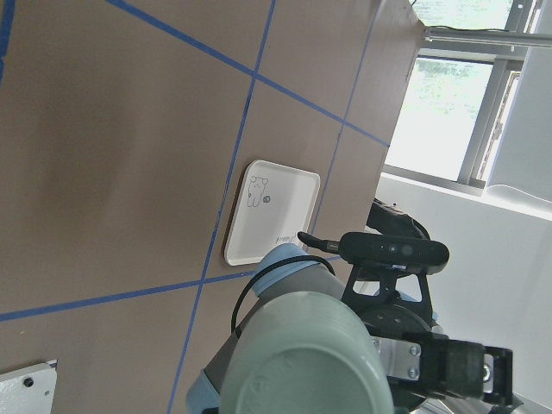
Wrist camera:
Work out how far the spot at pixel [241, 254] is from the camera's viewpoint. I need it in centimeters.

85.3 centimetres

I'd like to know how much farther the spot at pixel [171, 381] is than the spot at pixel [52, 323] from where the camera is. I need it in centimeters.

25.1 centimetres

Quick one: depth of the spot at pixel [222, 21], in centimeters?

62.1 centimetres

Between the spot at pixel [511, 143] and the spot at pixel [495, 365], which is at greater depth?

The spot at pixel [511, 143]

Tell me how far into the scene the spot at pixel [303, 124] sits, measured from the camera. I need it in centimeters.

89.9 centimetres

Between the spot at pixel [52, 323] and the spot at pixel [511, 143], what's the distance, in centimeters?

228.9 centimetres

